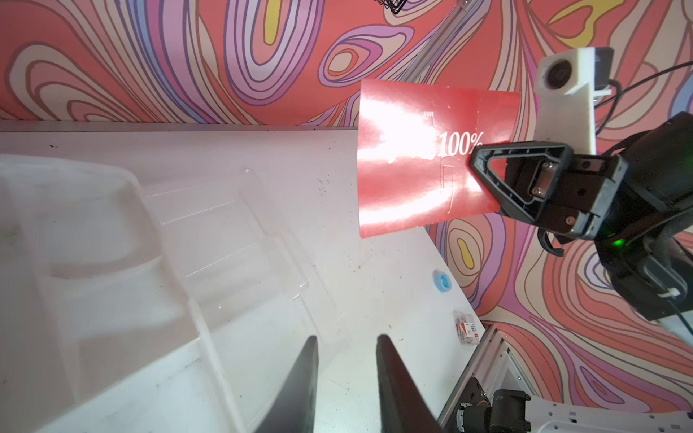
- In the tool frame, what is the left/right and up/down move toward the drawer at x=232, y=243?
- Move the gripper 20.4 cm to the left and 15.1 cm down.
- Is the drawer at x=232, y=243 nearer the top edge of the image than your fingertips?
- Yes.
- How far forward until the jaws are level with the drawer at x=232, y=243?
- 29.7 cm in the pointing direction.
